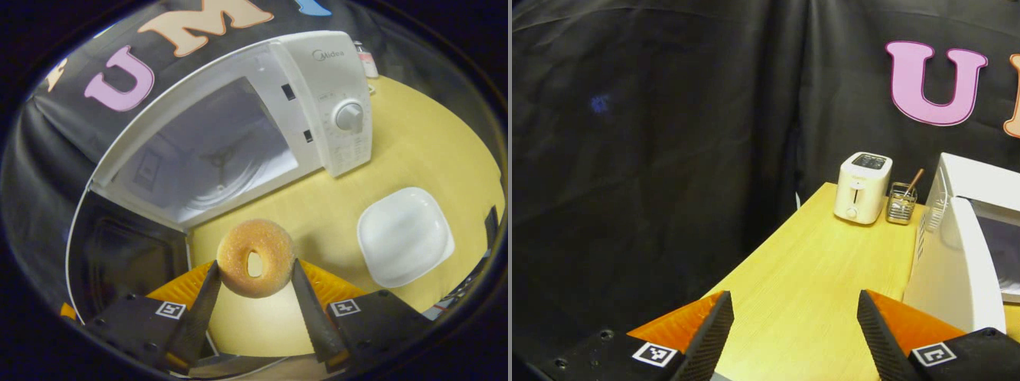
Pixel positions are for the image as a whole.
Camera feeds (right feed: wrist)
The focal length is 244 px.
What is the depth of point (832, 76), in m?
0.75
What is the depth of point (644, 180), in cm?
41.5
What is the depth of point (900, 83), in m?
0.67
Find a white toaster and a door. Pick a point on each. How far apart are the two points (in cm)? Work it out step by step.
White toaster: at (863, 186), depth ≈ 57.7 cm
Door: at (954, 271), depth ≈ 20.2 cm
Difference in the image plane ≈ 10.1 cm
Depth difference = 57.7 - 20.2 = 37.5 cm
Total distance = sqrt(difference in the image plane^2 + depth difference^2) = sqrt(10.1^2 + 37.5^2) = 38.8 cm
